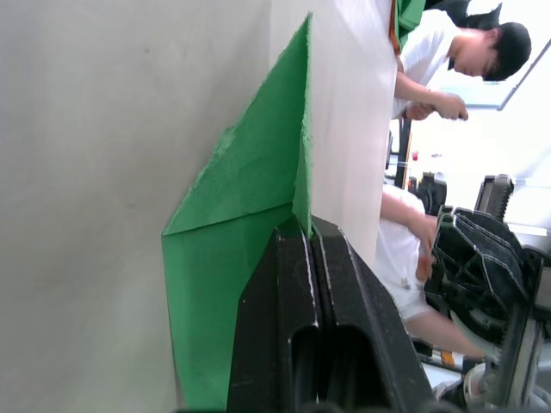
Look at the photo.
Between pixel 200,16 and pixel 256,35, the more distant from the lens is pixel 256,35.
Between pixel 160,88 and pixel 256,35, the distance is 0.057 m.
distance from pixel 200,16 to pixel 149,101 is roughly 0.034 m
